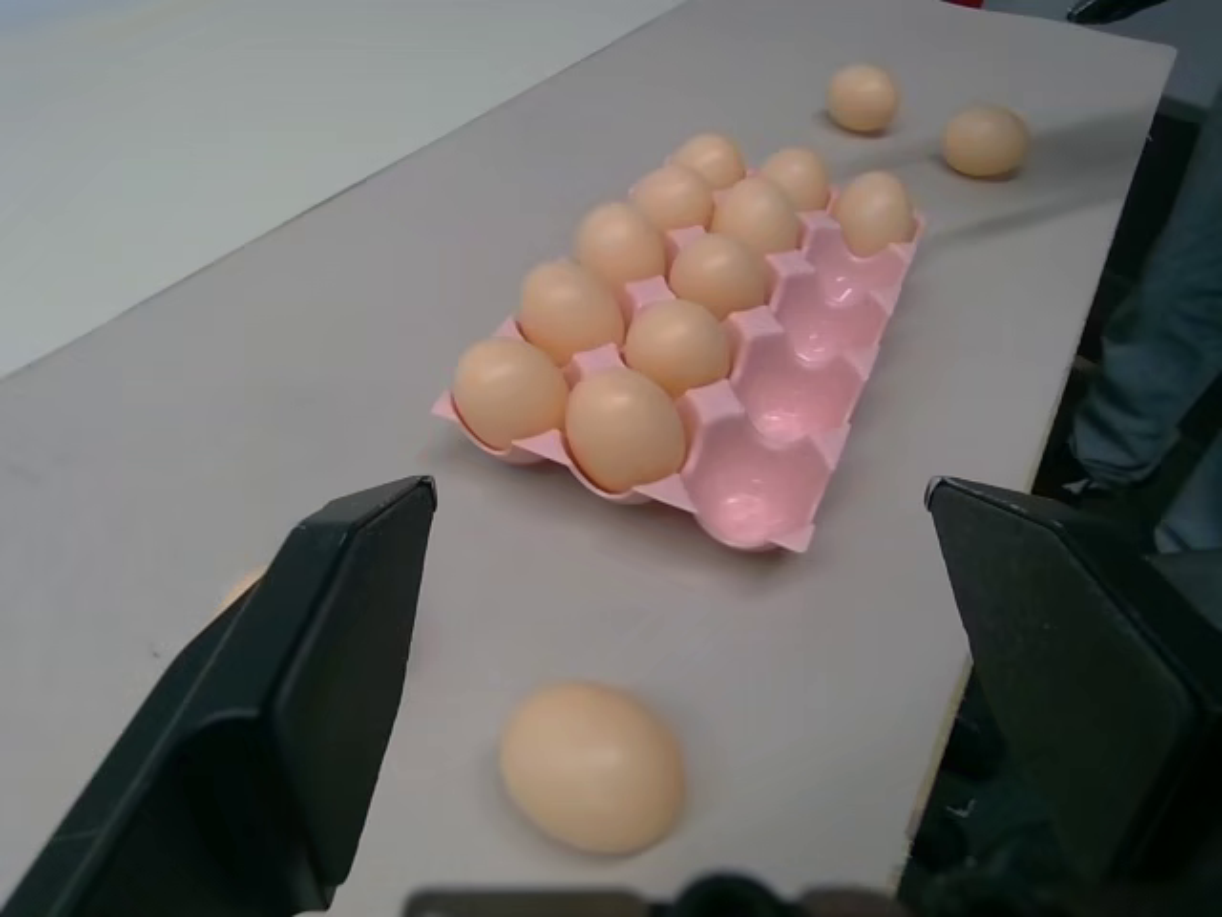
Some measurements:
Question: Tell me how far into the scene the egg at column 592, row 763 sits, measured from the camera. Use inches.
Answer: 6.8in.

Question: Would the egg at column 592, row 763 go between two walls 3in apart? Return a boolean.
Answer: True

